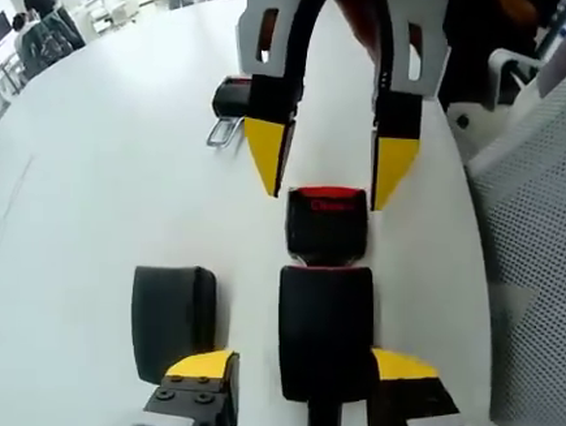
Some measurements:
- Distance from camera: which is greater, the point at x=268, y=46 or the point at x=328, y=93?
- the point at x=328, y=93
- What's the z-distance of the point at x=138, y=104 from the camera?
- 28 centimetres
- Find the depth of the point at x=374, y=193.
- 15 centimetres
- What is the depth value of the point at x=368, y=162?
- 21 centimetres
- Please compare the point at x=258, y=425 and the point at x=98, y=28 and say which is nearer to the camera.
- the point at x=258, y=425
- Based on this photo, what's the distance between the point at x=374, y=193 and the point at x=138, y=104?
- 29 centimetres
